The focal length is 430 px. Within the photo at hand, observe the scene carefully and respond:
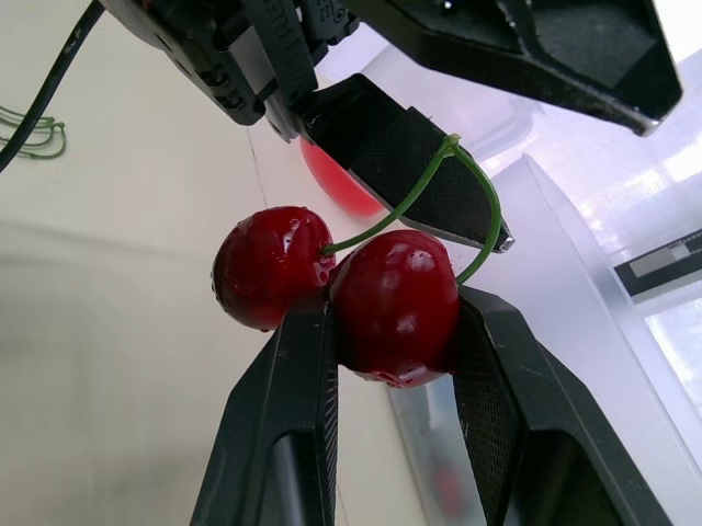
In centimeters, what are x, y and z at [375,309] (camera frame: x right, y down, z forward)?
(0.4, 0.9, 7.9)

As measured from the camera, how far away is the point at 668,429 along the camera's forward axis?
0.285m

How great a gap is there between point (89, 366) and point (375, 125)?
220 millimetres

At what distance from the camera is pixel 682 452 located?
11.00 inches

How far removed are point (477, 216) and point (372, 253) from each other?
4.6 centimetres

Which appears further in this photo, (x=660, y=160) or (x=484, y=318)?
(x=660, y=160)

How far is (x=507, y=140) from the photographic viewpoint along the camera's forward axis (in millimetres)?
470

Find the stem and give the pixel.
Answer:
(494, 210)

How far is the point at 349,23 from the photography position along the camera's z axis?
0.123 metres

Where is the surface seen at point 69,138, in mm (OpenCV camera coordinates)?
(-203, -88, 304)

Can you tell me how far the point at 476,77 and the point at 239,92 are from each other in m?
0.068

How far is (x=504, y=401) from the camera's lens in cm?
6.1

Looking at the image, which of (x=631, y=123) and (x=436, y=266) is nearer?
(x=631, y=123)

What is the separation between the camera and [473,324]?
0.077 meters

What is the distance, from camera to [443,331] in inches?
3.20

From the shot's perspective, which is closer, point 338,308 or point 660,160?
point 338,308

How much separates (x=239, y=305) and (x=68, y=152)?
0.277 m

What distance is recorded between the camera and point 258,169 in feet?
1.510
